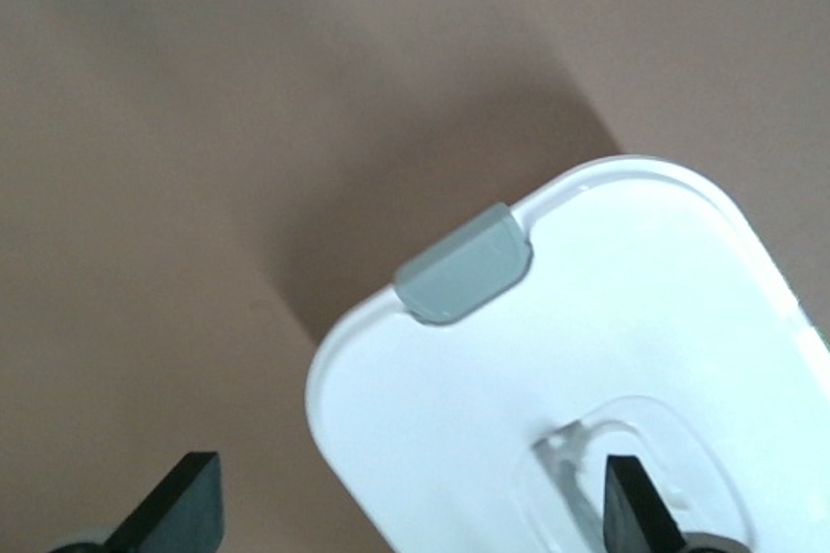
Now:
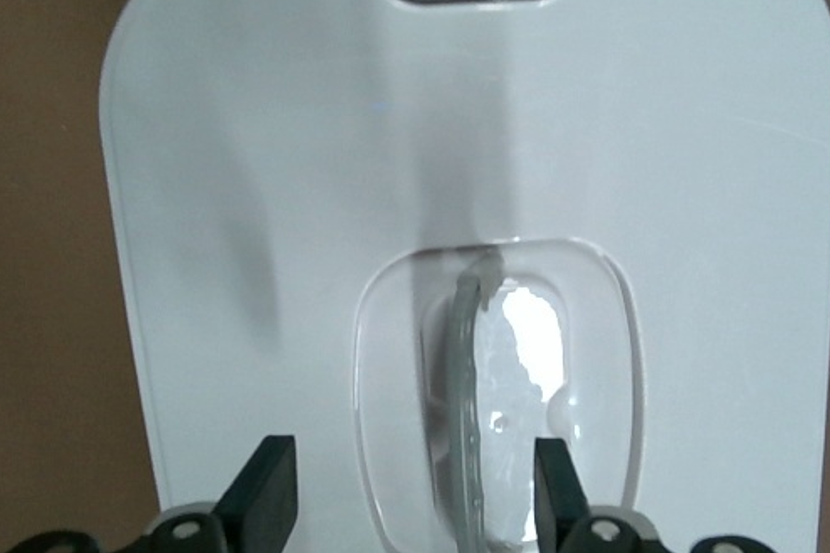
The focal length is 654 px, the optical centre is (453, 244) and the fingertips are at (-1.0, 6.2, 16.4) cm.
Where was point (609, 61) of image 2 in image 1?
[581, 291]
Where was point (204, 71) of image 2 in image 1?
[362, 418]
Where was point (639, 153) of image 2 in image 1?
[632, 330]
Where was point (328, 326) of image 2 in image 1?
[503, 509]
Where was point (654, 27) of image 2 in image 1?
[597, 258]
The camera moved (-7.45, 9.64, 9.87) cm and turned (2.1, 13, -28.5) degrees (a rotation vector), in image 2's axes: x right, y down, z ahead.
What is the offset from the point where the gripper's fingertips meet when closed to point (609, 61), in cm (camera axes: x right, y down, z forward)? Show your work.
Match in image 1: (581, 291)
Lens distortion: small
Without the rotation = (581, 291) rotated by (-2.1, -13, 28.5) degrees = (394, 332)
Parallax in y = 332 - 61 = 271 px
Pixels from centre = 332 - 244 = 88 px
Depth = (focal length * move down - pixels from centre * move ahead) / parallax = (654 * 9.64 - 88 * 9.87) / 271 = (6304.56 - 868.56) / 271 = 5436 / 271 = 20.1 cm
Right of the camera = (x - centre x) * depth / focal length = (609 - 453) * 20.1 / 654 = 4.8 cm
Down from the camera = (y - centre y) * depth / focal length = (61 - 244) * 20.1 / 654 = -5.6 cm
Offset = (right, down, depth) - fingertips = (4.8, -5.6, 20.1) - (-1.0, 6.2, 16.4) = (5.8, -11.8, 3.7) cm
Would closing now pinch that exact spot? no
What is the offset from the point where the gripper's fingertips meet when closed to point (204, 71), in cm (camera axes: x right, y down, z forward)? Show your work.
Match in image 1: (362, 418)
Lens distortion: small
Without the rotation = (362, 418) rotated by (-2.1, -13, 28.5) degrees = (121, 348)
Parallax in y = 348 - 71 = 277 px
Pixels from centre = 348 - 244 = 104 px
Depth = (focal length * move down - pixels from centre * move ahead) / parallax = (654 * 9.64 - 104 * 9.87) / 277 = (6304.56 - 1026.48) / 277 = 5278.08 / 277 = 19.1 cm
Right of the camera = (x - centre x) * depth / focal length = (204 - 453) * 19.1 / 654 = -7.3 cm
Down from the camera = (y - centre y) * depth / focal length = (71 - 244) * 19.1 / 654 = -5.1 cm
Offset = (right, down, depth) - fingertips = (-7.3, -5.1, 19.1) - (-1.0, 6.2, 16.4) = (-6.3, -11.3, 2.7) cm
Would closing now pinch that exact spot? no
